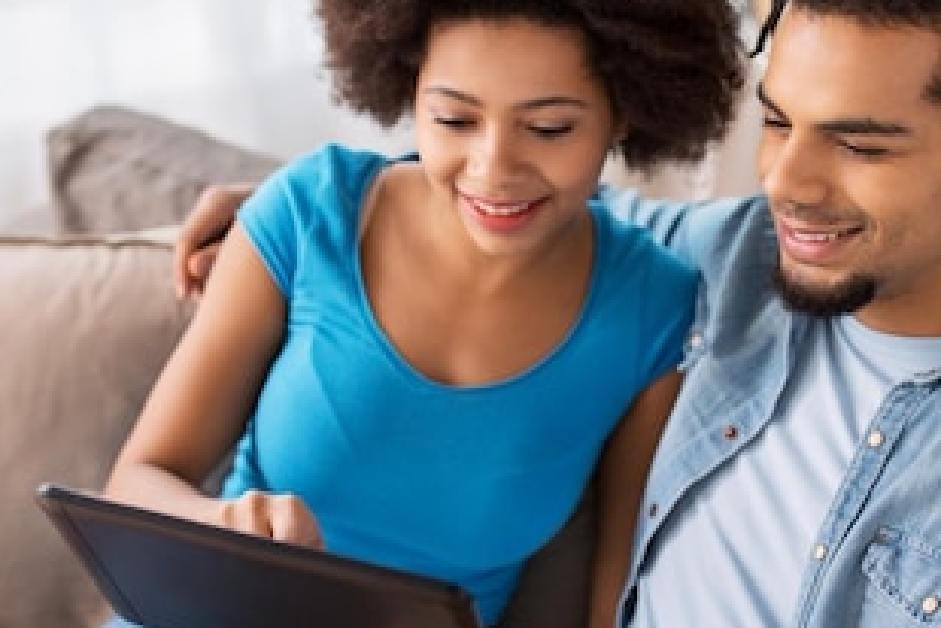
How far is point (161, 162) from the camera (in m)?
2.02
